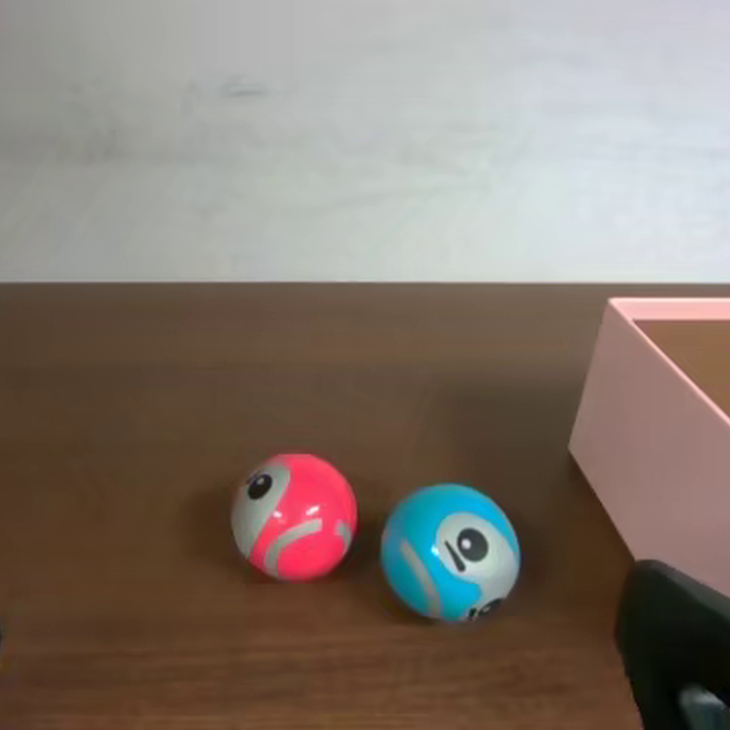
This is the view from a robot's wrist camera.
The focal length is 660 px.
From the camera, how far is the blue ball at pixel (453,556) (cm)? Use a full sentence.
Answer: Looking through the camera, the blue ball at pixel (453,556) is about 26.6 cm away.
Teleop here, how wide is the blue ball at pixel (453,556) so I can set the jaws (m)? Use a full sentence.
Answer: From the image, the width of the blue ball at pixel (453,556) is estimated at 0.057 m.
